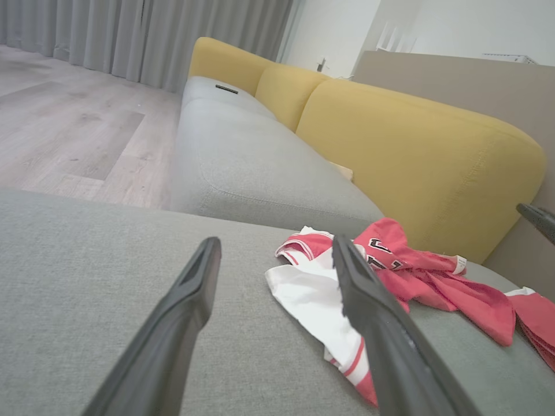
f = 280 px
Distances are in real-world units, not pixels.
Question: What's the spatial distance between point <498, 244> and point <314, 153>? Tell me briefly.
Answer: The estimated distance from point <314, 153> to point <498, 244> is 0.666 meters.

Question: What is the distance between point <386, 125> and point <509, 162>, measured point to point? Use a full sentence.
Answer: Point <509, 162> lies at a distance from point <386, 125> of about 0.385 meters.

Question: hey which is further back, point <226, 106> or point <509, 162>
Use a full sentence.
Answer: Between point <226, 106> and point <509, 162>, the more distant from the lens is point <226, 106>.

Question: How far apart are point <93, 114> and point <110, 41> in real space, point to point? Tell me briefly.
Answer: The distance from point <93, 114> to point <110, 41> is 1.789 meters.

